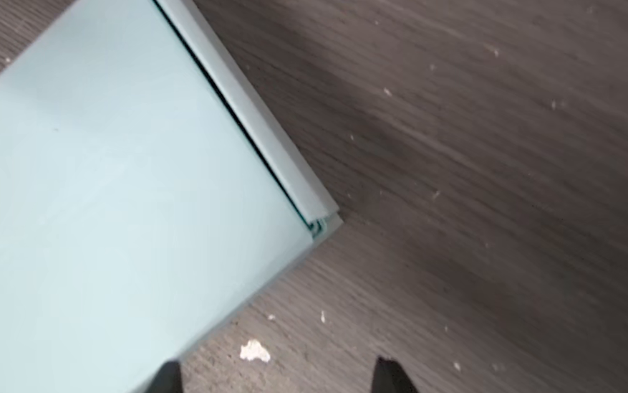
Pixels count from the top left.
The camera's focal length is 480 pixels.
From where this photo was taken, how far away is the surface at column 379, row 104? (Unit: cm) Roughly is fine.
Roughly 17 centimetres.
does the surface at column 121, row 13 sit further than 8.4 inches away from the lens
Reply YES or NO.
NO.
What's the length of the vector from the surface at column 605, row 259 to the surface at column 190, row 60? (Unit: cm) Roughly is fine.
Somewhere around 14 centimetres.
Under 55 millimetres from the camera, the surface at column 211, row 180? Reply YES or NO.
NO.
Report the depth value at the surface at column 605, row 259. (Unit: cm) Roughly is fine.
Approximately 16 centimetres.
